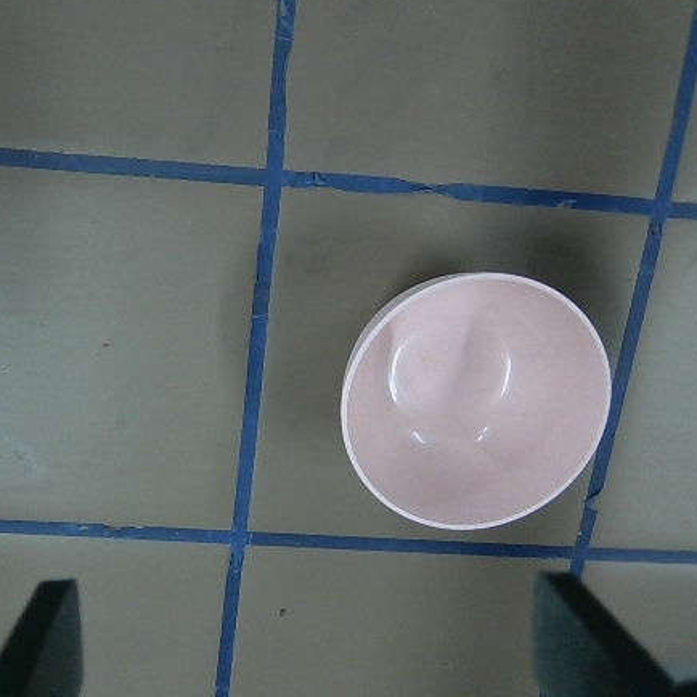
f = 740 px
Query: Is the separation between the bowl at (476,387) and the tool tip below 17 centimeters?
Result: no
